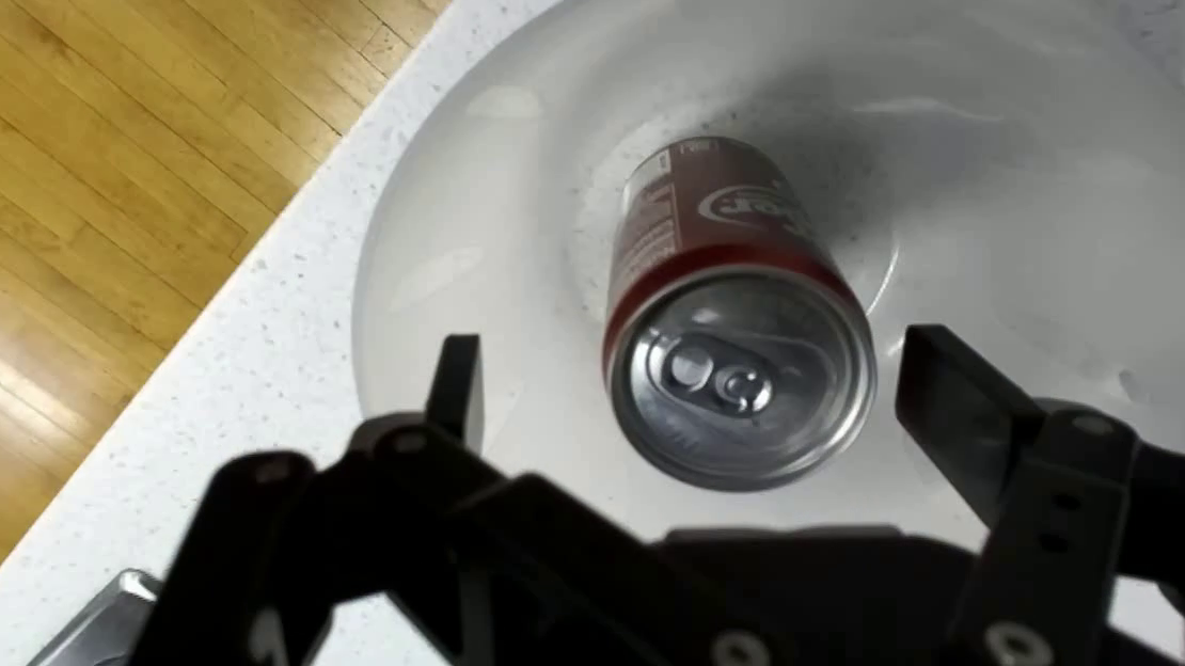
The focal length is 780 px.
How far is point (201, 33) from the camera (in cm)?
111.1
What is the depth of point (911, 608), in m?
0.086
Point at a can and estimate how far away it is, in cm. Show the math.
Position in the image: (739, 349)
Edge pixels: (606, 387), (827, 255)
Size in the image = sqrt((827 - 606)^2 + (387 - 255)^2) = 257 px
True size: about 5.2 cm
Distance = focal length * true size / size in the image = 780 * 5.2 / 257 = 15.8 cm
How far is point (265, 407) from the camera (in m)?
0.306
